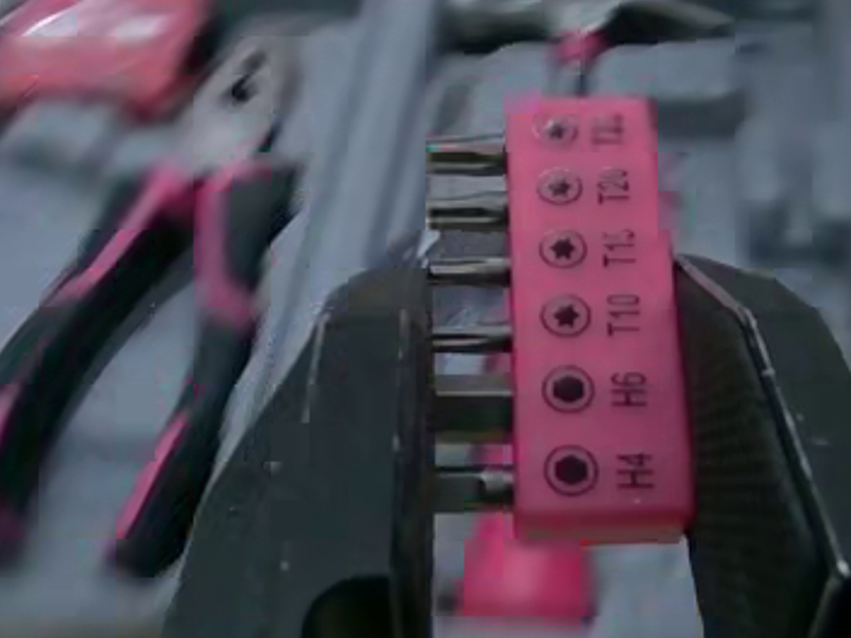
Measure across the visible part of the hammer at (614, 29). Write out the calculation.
Actual size ≈ 7.6 cm
Endpoints: (462, 42), (730, 20)
Apparent size = sqrt((730 - 462)^2 + (42 - 20)^2) = 269 px
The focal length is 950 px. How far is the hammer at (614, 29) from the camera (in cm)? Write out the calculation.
Depth = focal length * actual size / apparent size = 950 * 7.6 / 269 = 26.8 cm
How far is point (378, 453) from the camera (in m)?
0.06
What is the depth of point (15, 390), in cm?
21.2
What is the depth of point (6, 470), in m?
0.20
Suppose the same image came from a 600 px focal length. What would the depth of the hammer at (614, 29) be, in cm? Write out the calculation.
Depth = focal length * actual size / apparent size = 600 * 7.6 / 269 = 17.0 cm
